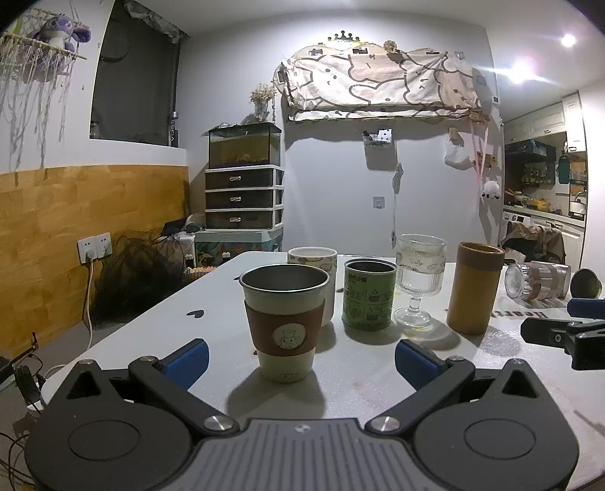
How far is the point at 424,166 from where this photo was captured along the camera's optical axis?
1.188 metres

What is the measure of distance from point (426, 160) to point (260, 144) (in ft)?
2.548

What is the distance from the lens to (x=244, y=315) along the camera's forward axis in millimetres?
420

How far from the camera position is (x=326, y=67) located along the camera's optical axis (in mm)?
1108

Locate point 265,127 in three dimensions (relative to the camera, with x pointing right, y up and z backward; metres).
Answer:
(-0.161, 0.657, -1.121)

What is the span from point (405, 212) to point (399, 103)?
1.758 ft

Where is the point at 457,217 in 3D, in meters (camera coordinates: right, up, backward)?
(0.764, 0.288, -1.220)

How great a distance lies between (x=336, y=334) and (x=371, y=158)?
1109 mm

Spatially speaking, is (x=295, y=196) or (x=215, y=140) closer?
(x=215, y=140)

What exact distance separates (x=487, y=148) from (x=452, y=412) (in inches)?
58.58

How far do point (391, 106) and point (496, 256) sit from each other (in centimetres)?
110.9

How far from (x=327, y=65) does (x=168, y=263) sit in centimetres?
117.6

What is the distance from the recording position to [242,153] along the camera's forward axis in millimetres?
1167

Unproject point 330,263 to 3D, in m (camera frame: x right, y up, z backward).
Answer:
(0.036, 0.015, -0.353)

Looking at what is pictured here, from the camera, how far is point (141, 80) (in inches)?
39.20

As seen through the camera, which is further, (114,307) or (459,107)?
(459,107)

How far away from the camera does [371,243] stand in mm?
1357

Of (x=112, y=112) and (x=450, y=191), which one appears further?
(x=450, y=191)

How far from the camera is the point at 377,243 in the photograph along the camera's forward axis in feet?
4.433

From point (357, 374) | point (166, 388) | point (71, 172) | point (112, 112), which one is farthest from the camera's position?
point (112, 112)

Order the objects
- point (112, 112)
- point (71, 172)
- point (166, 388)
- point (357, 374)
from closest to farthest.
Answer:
point (166, 388), point (357, 374), point (71, 172), point (112, 112)

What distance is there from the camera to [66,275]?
72.0cm

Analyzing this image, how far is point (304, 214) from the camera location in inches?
54.56
